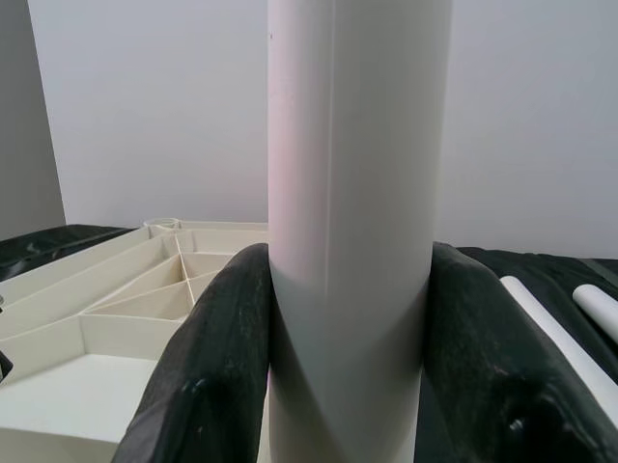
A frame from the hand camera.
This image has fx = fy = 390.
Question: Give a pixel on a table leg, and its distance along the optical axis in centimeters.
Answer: (352, 223), 7 centimetres

